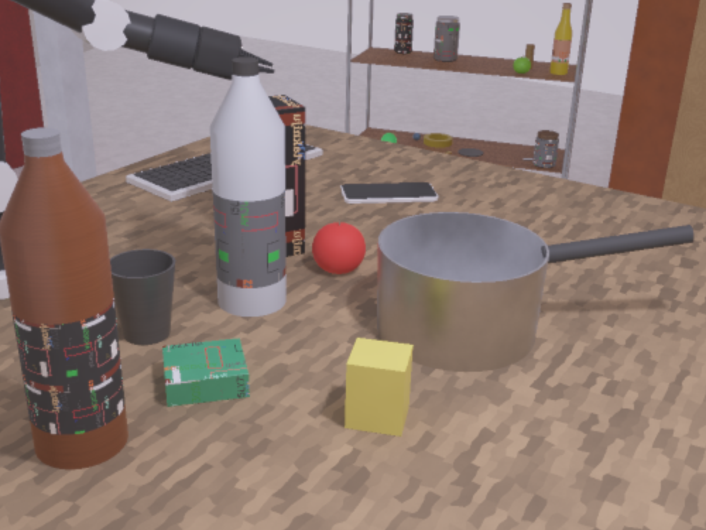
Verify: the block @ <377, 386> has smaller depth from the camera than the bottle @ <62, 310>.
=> No
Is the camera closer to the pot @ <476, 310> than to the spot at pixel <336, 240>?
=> Yes
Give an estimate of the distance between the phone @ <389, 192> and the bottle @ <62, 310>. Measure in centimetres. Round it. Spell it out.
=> Eighty centimetres
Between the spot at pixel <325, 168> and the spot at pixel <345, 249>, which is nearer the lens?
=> The spot at pixel <345, 249>
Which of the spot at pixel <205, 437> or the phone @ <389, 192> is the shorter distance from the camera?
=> The spot at pixel <205, 437>
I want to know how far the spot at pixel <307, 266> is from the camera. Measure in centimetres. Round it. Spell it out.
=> One hundred nineteen centimetres
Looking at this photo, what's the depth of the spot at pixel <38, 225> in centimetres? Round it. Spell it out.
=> Sixty-nine centimetres
